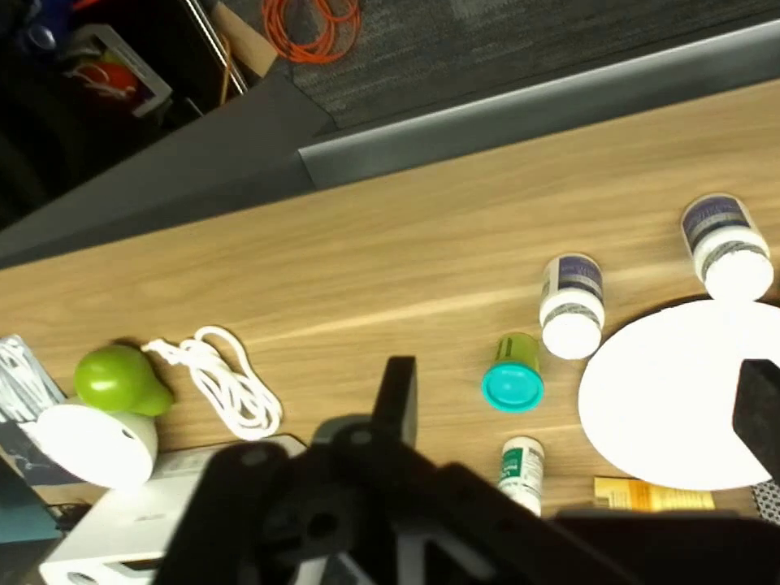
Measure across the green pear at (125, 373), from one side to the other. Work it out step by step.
Physical size ~ 6.2 cm
Edges: (121, 411), (128, 346)
Apparent size = sqrt((128 - 121)**2 + (411 - 346)**2) = 65 px
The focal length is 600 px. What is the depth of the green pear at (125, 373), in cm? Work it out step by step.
Distance from the camera = focal length * physical size / apparent size = 600 * 6.2 / 65 = 57.2 cm
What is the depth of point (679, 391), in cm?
52.8
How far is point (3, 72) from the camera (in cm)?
101.5
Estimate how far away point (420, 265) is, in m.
0.500
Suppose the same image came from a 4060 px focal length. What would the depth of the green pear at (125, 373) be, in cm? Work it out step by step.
Distance from the camera = focal length * physical size / apparent size = 4060 * 6.2 / 65 = 387.3 cm
